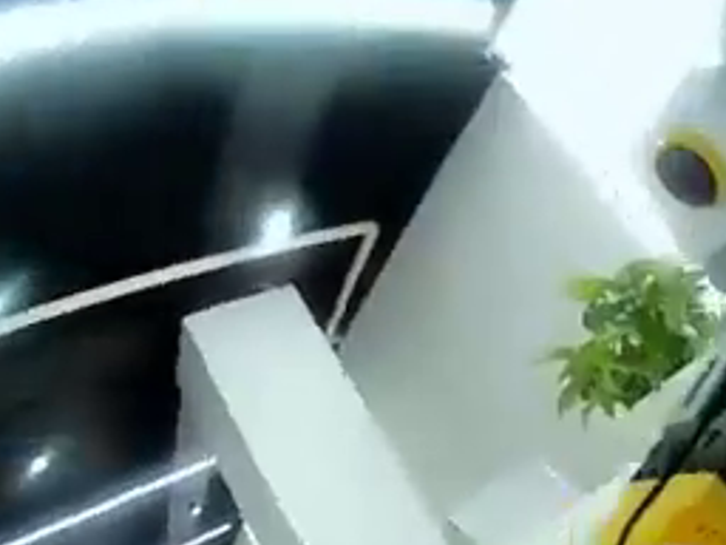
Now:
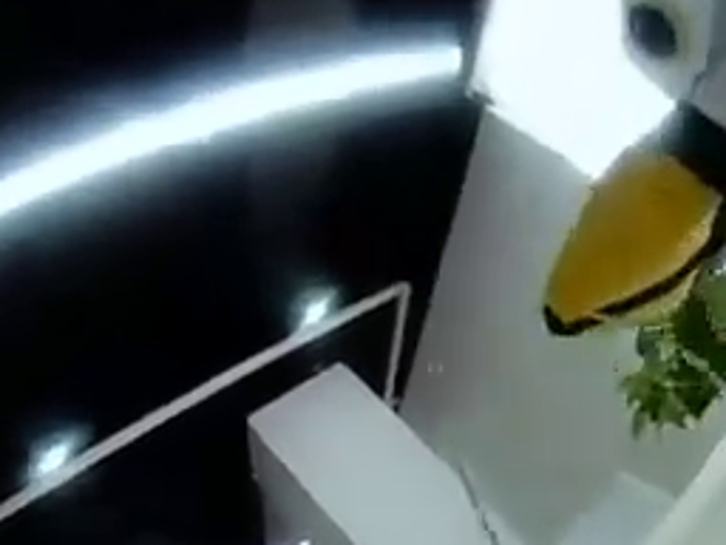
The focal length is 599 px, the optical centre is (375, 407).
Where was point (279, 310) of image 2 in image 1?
[245, 218]
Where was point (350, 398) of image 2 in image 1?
[292, 325]
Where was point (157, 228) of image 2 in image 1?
[142, 106]
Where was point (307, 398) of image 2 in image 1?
[249, 314]
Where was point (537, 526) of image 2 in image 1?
[439, 489]
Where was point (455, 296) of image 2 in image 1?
[419, 249]
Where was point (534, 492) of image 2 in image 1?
[449, 462]
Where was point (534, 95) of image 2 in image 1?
[552, 74]
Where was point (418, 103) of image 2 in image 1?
[434, 50]
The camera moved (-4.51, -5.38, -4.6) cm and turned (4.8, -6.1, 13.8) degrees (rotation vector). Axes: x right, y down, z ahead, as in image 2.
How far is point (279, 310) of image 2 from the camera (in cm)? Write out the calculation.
In image 1: (245, 218)
Lens distortion: too large to triangulate
Depth ≈ 290.0 cm
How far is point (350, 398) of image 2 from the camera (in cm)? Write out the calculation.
In image 1: (292, 325)
Lens distortion: small
Corrected for the turn = (292, 325) rotated by (-4.8, 6.1, -13.8) degrees = (345, 390)
Shift in y = 390 - 398 = -8 px, too small to triangulate
Depth ≈ 327.0 cm
